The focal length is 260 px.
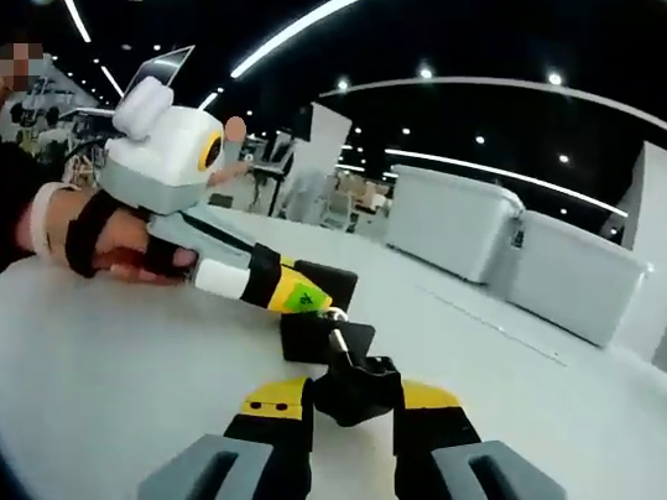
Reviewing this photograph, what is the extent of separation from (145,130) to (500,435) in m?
0.28

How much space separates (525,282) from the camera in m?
0.53

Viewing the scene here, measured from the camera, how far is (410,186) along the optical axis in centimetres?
81.4

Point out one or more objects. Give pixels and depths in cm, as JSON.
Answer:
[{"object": "clamp fixture", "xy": [323, 336], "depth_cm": 14.8}]

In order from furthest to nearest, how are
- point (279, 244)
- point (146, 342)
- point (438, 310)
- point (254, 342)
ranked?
point (279, 244) → point (438, 310) → point (254, 342) → point (146, 342)

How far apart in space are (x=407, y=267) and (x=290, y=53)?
405.1cm

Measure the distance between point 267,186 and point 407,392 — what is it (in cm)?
210.9

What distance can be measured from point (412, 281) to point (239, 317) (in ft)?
1.21

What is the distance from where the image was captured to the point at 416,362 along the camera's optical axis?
0.19 metres

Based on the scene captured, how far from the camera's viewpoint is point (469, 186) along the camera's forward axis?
2.119 ft

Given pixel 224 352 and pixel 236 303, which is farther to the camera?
pixel 236 303

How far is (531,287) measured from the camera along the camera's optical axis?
1.687ft

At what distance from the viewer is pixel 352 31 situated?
239.8 centimetres

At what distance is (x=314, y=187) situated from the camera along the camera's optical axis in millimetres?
3772

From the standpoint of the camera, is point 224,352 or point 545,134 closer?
point 224,352

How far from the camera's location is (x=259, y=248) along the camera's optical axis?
187mm

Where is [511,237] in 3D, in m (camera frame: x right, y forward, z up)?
(0.559, 0.683, 0.044)

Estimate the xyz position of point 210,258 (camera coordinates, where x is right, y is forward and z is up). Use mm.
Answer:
(-68, 133, -4)
